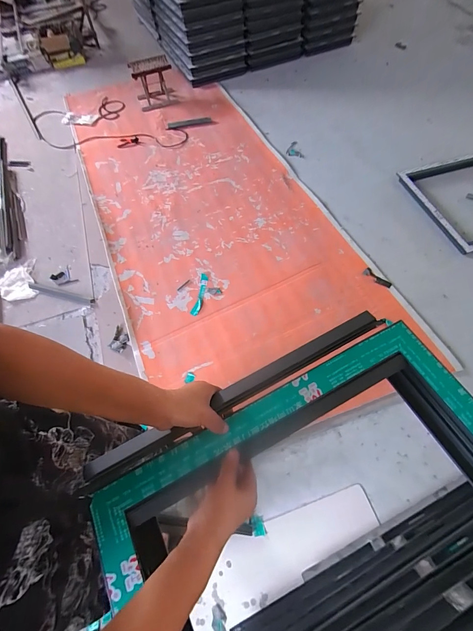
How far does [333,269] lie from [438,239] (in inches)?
25.08

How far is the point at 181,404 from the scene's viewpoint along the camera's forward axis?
39.1cm

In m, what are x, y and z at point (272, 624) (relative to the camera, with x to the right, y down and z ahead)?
(0.106, 0.923, 0.886)

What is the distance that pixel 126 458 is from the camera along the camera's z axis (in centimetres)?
42.5

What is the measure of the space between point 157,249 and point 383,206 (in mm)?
1424

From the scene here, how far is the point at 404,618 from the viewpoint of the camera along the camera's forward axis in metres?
0.654

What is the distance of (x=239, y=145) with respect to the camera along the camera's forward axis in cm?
223.5

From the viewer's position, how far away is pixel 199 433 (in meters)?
0.459

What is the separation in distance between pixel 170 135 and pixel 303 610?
289.5cm

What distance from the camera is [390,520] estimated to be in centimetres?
106.0

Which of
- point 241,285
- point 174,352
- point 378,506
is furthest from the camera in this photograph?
point 241,285

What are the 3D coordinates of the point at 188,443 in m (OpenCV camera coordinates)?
(-0.072, 0.194, 0.448)

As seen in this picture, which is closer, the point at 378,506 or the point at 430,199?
the point at 378,506

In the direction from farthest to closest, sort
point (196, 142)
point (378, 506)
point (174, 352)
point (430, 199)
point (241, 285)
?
point (196, 142)
point (430, 199)
point (241, 285)
point (174, 352)
point (378, 506)

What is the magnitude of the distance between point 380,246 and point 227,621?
1.884m

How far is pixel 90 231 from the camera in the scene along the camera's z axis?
189.5 centimetres

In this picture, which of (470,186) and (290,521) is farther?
(470,186)

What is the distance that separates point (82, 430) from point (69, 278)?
1.433 m

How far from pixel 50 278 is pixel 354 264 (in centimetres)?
172.3

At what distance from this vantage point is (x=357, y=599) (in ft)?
2.670

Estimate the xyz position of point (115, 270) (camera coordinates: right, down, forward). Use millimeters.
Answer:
(-702, -262, 1713)

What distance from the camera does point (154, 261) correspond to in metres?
1.744

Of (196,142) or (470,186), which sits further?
(196,142)
